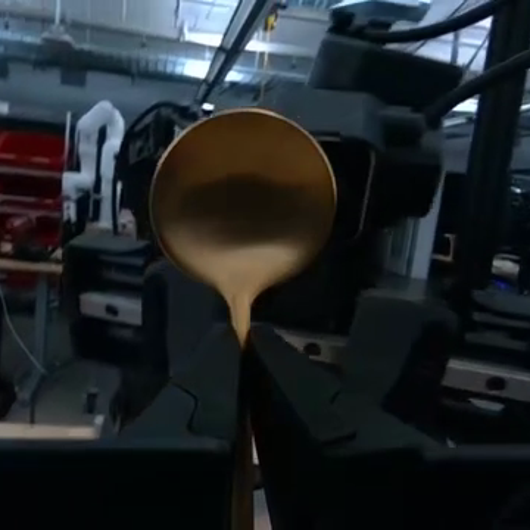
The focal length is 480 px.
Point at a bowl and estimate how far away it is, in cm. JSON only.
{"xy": [242, 320], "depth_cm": 10.4}
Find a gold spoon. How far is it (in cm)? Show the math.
Location: (245, 192)
Edge pixels: (187, 273), (299, 127)
Apparent size = √((299 - 187)² + (273 - 127)²) = 184 px
True size ≈ 4.4 cm
Depth = focal length × true size / apparent size = 480 × 4.4 / 184 = 11.5 cm
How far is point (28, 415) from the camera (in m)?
2.380
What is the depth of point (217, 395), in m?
0.071
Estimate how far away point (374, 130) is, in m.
0.158
